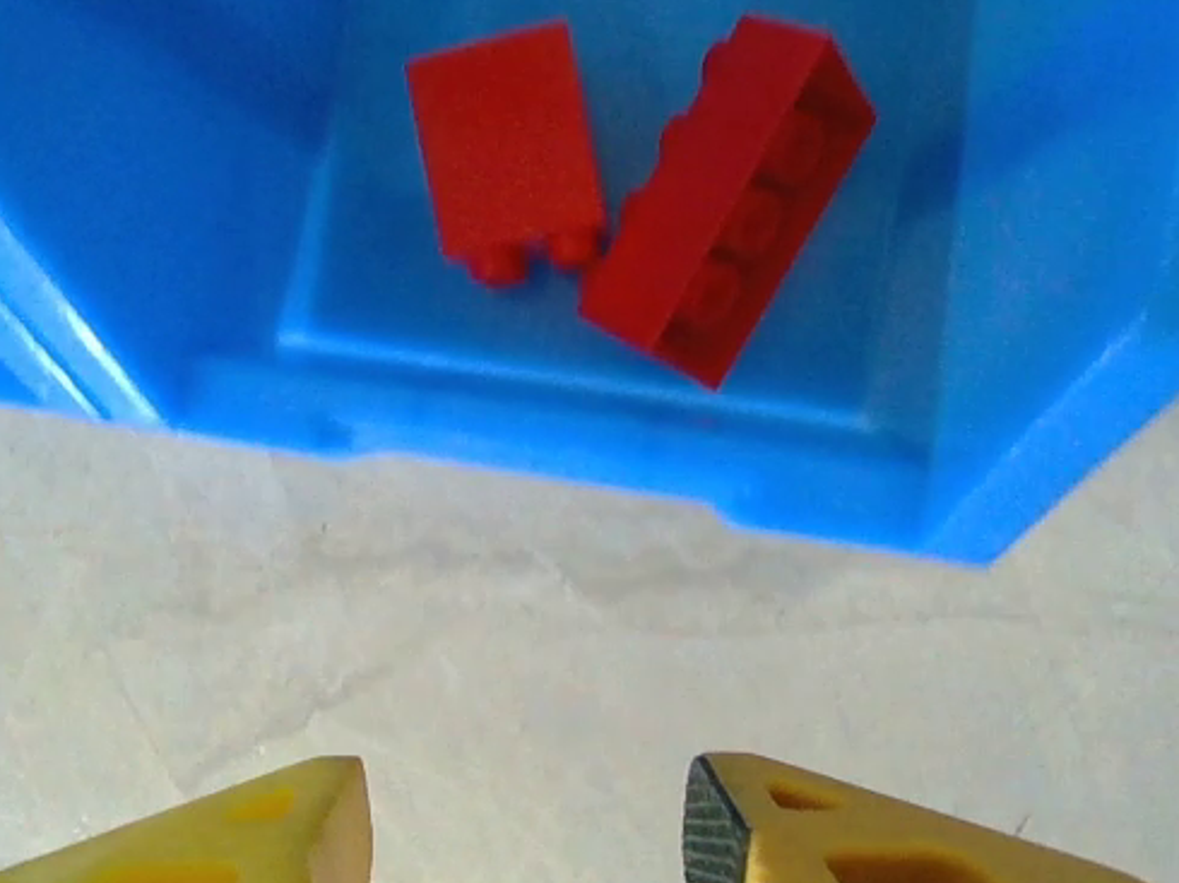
What size is the red lego near (751, 169) along its longest edge, in centimetres? Reply in plain English. 6.4 cm or so.
How far away does the blue bin near (109, 92) sit from the point where this was shot, in centimetres? Reply in plain English. Approximately 13.7 cm.
dist the blue bin near (109, 92) to the red lego near (751, 169), in centimetres? Reply in plain English. Around 10.7 cm, point to point.
How far does the camera sit from the red lego near (751, 169), in centimetres? Reply in plain English. Its depth is about 17.0 cm.
